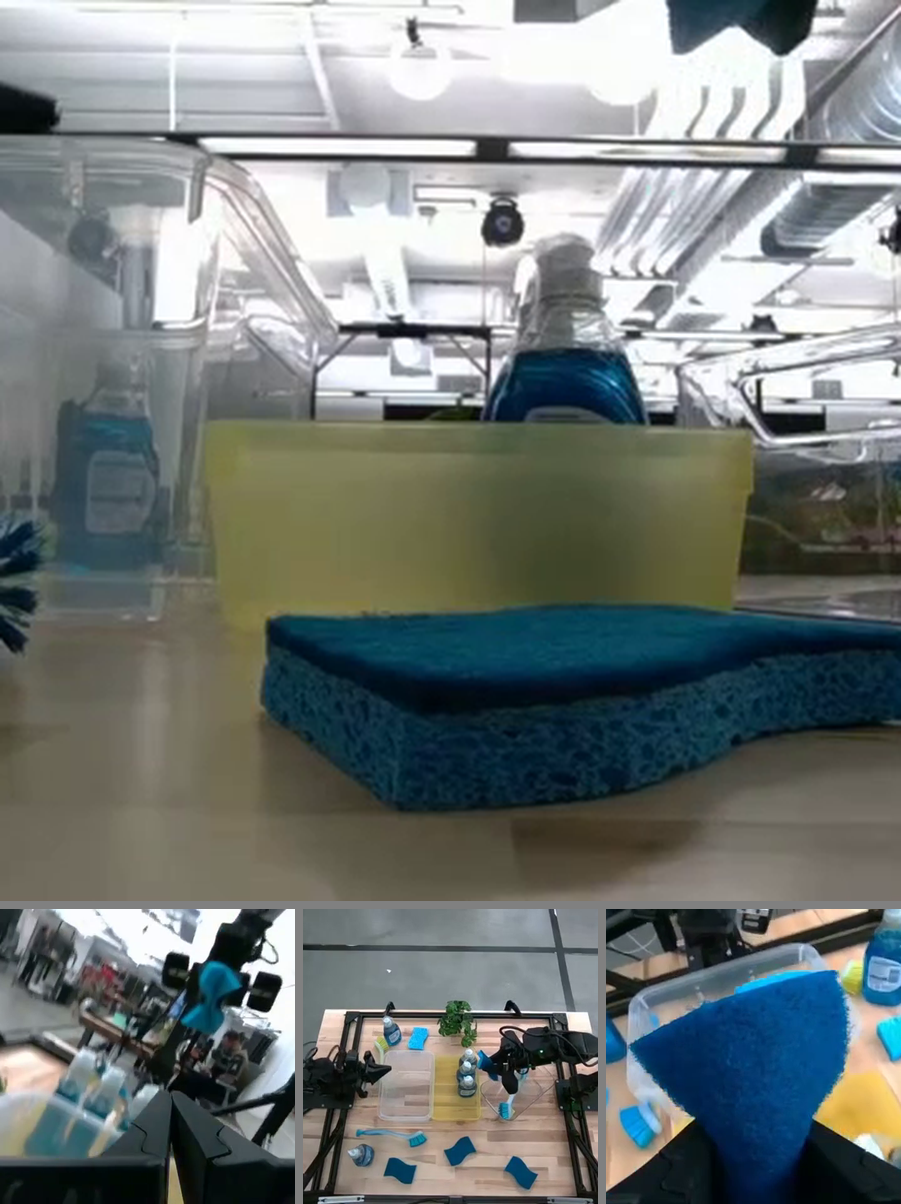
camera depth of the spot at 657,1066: 7.6 centimetres.
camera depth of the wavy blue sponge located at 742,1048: 7.0 centimetres.
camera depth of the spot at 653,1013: 47.5 centimetres.
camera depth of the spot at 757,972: 48.5 centimetres.
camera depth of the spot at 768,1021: 7.0 centimetres.
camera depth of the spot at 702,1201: 7.2 centimetres.
